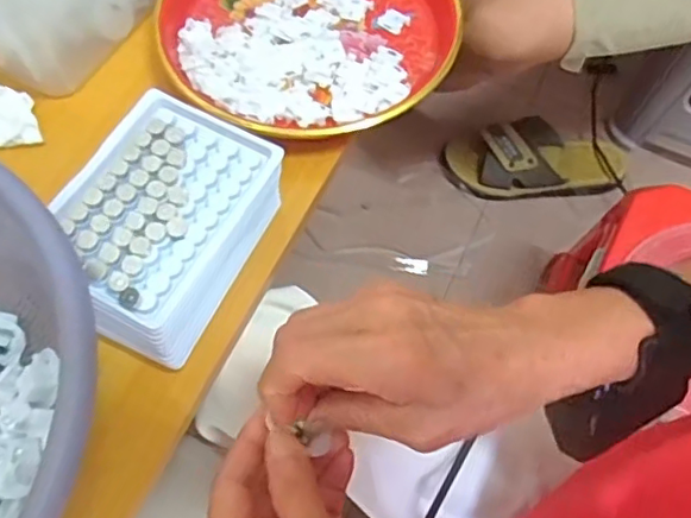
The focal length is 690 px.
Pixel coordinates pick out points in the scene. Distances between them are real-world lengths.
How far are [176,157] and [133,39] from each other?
16.7 cm

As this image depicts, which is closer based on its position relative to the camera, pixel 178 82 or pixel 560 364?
pixel 560 364

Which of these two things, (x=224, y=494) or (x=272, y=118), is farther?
(x=272, y=118)

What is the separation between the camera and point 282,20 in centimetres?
52.1

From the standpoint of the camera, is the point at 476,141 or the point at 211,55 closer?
the point at 211,55

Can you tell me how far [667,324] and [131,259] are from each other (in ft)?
0.868

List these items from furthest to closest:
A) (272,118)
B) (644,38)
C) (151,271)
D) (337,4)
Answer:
(644,38) → (337,4) → (272,118) → (151,271)

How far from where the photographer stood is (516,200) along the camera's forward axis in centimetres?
103.2

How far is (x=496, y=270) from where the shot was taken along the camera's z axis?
98.2 centimetres

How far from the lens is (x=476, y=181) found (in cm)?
103.2

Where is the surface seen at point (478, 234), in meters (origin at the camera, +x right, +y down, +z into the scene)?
(0.193, -0.036, 1.011)

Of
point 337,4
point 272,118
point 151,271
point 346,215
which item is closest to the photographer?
point 151,271

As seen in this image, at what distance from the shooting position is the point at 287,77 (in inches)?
19.64

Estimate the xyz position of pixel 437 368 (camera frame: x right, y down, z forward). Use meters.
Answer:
(0.036, 0.043, 0.275)

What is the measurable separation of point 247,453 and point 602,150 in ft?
3.035

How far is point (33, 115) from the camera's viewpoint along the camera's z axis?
47.6cm

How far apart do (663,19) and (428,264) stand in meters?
0.431

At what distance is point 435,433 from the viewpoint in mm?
293

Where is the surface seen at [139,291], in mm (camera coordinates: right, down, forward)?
(-109, 17, 364)

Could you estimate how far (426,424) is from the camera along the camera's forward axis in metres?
0.292

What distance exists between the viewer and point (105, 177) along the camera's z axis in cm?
39.3

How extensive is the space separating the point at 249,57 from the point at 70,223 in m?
0.196

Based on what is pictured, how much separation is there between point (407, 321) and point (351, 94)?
0.263 metres
